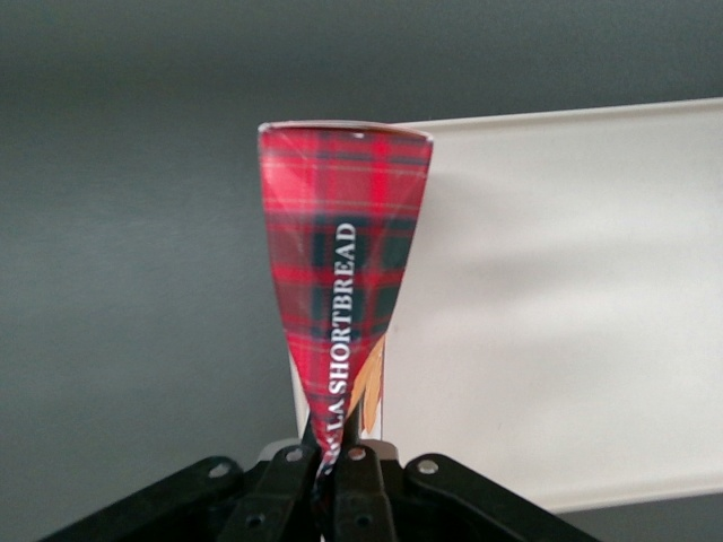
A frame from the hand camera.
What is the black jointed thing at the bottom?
A gripper
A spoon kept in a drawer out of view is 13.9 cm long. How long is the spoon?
The spoon is 13.9 cm long.
How far do you reckon the cream-white tray at <564, 304> is from the red cookie box at <345, 261>?
9.0 inches
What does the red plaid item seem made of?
Thin printed cardboard
Hey, which is nearer the camera, the red cookie box at <345, 261> or the cream-white tray at <564, 304>?
The red cookie box
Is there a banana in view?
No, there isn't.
Is the surface at <43, 219> out past 20 inches from the camera?
No
